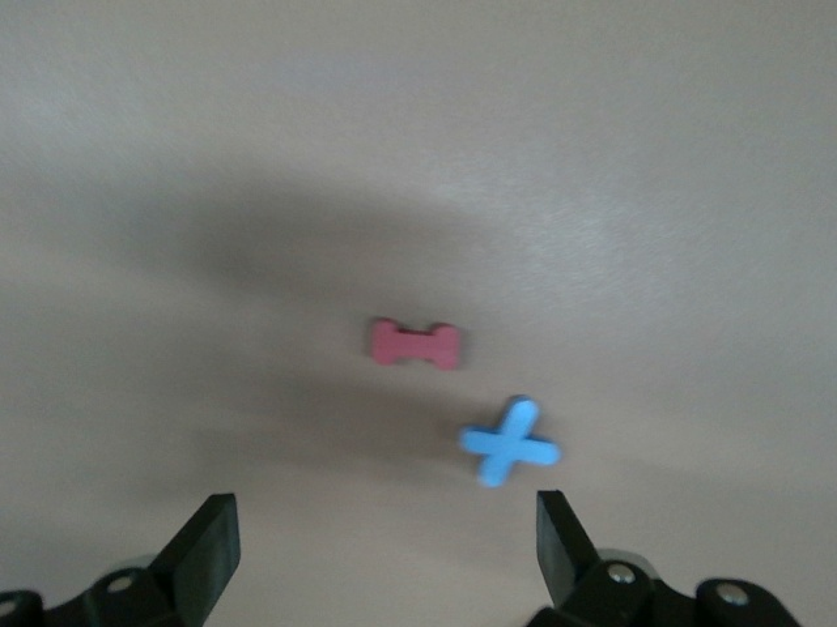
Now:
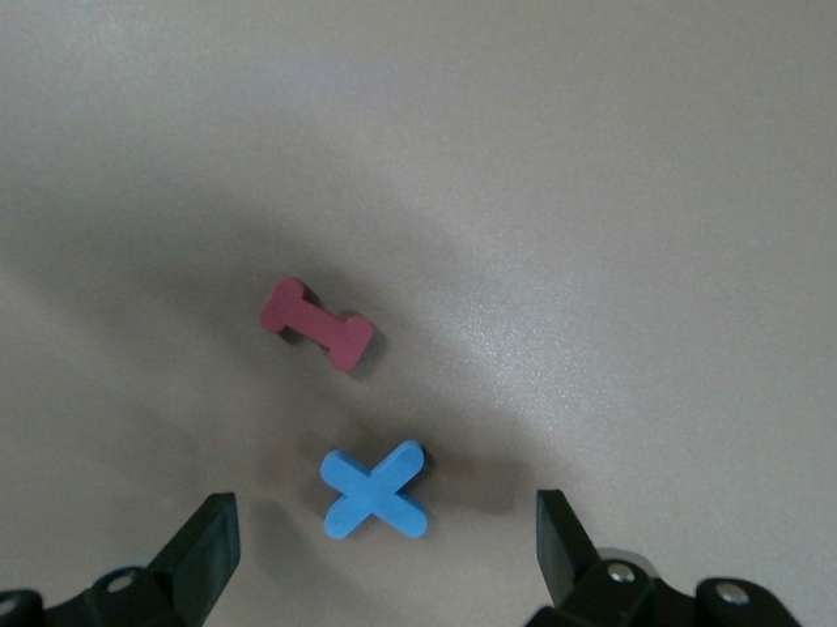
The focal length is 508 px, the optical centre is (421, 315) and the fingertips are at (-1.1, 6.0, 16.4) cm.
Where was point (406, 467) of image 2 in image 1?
[524, 417]
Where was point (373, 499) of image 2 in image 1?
[510, 449]
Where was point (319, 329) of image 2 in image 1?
[418, 349]
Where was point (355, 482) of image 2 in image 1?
[490, 442]
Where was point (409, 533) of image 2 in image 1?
[549, 461]
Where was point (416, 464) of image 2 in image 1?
[531, 412]
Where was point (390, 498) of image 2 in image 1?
[522, 443]
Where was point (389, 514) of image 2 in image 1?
[526, 454]
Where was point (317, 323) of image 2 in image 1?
[414, 345]
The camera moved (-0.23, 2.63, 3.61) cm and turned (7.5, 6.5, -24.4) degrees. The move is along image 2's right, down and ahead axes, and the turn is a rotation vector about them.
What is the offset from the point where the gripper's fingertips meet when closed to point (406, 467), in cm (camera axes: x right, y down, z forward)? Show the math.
Same point in image 1: (524, 417)
Lens distortion: small
Corrected for the turn = (524, 417) rotated by (-7.5, -6.5, 24.4) degrees = (403, 508)
Shift in y = 508 - 467 = 41 px
Pixels from centre = 508 - 315 = 193 px
Depth = (focal length · move down - pixels from centre · move ahead) / shift = (508 · 2.63 - 193 · 3.61) / 41 = (1336.04 - 696.73) / 41 = 639.31 / 41 = 15.6 cm
Right of the camera = (x - centre x) · depth / focal length = (406 - 421) · 15.6 / 508 = -0.5 cm
Down from the camera = (y - centre y) · depth / focal length = (467 - 315) · 15.6 / 508 = 4.7 cm
Offset = (right, down, depth) - fingertips = (-0.5, 4.7, 15.6) - (-1.1, 6.0, 16.4) = (0.6, -1.3, -0.8) cm
Between the fingers? maybe
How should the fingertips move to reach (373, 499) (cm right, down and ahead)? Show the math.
Same point in image 1: (510, 449)
Lens distortion: small
Corrected for the turn = (510, 449) rotated by (-7.5, -6.5, 24.4) degrees = (376, 534)
Shift in y = 534 - 499 = 35 px
Pixels from centre = 534 - 315 = 219 px
Depth = (focal length · move down - pixels from centre · move ahead) / shift = (508 · 2.63 - 219 · 3.61) / 35 = (1336.04 - 790.59) / 35 = 545.45 / 35 = 15.6 cm
Right of the camera = (x - centre x) · depth / focal length = (373 - 421) · 15.6 / 508 = -1.5 cm
Down from the camera = (y - centre y) · depth / focal length = (499 - 315) · 15.6 / 508 = 5.7 cm
Offset = (right, down, depth) - fingertips = (-1.5, 5.7, 15.6) - (-1.1, 6.0, 16.4) = (-0.4, -0.3, -0.8) cm
Between the fingers? yes
